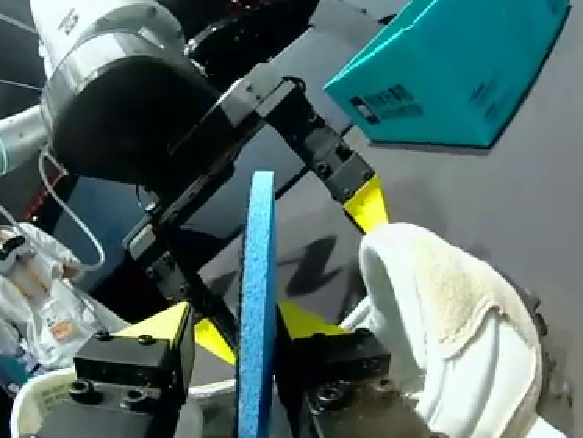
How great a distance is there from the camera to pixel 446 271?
0.081 m

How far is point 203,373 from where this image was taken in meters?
0.377

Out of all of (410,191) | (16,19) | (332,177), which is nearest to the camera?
(332,177)

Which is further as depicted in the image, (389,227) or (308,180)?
(308,180)

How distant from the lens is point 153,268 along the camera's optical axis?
0.575 ft

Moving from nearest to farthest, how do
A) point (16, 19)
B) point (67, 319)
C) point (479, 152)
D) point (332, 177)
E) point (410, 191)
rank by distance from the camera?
point (332, 177) → point (479, 152) → point (410, 191) → point (67, 319) → point (16, 19)

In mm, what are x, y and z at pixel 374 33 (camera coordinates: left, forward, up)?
(-205, 656, 410)

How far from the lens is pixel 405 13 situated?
572mm

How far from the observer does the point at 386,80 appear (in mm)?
360

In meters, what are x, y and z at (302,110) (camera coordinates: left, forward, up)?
(-0.006, 0.152, 0.051)

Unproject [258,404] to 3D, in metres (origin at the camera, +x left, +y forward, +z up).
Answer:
(0.007, 0.080, -0.050)

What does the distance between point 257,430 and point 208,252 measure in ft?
8.517

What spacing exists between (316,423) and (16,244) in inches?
53.47

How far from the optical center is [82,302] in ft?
3.450

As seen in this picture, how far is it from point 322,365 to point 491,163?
27.7 cm

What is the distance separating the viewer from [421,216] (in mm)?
312

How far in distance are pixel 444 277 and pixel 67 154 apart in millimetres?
144

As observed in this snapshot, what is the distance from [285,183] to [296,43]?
1.109 m

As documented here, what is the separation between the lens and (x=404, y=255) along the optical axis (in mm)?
88

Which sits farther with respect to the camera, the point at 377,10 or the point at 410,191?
the point at 377,10

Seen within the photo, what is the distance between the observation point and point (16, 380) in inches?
54.69

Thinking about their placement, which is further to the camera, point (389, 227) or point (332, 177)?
point (332, 177)

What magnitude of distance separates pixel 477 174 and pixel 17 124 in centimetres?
70.4
